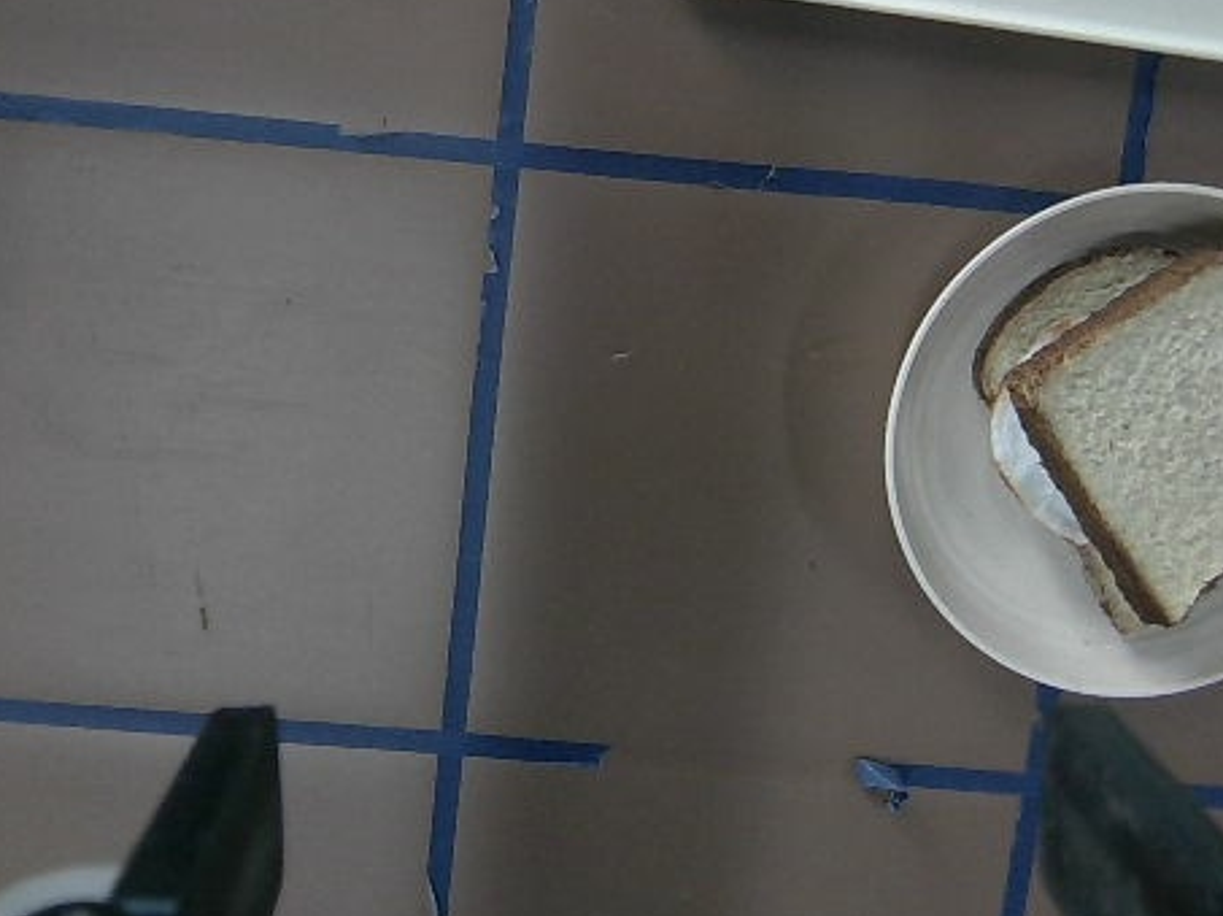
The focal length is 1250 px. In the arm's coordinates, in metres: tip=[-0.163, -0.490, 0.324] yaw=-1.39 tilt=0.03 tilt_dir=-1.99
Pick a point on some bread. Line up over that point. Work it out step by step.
Bread: pixel (1189, 420)
Going straight down, the gripper lands at: (561, 330)
Error right in the image ≈ 0.229 m
Error up in the image ≈ -0.032 m
Image right, in the arm's axes = (cos(yaw), sin(yaw)) = (cos(-1.39), sin(-1.39)) = (0.180, -0.984)
Image up, in the arm's axes = (-sin(yaw), cos(yaw)) = (0.984, 0.180)
Move = error right × image right + error up × image up = 0.229 × (0.180, -0.984) + (-0.032) × (0.984, 0.180) = (0.010, -0.231) m
Goal = tip + move = (-0.163, -0.490) + (0.010, -0.231) = (-0.153, -0.721) m
Length of the move = √(0.010² + (-0.231)²) = 0.231 m
Lined up to begin with (within 0.02 m)? 0.231 ≥ 0.02, so no
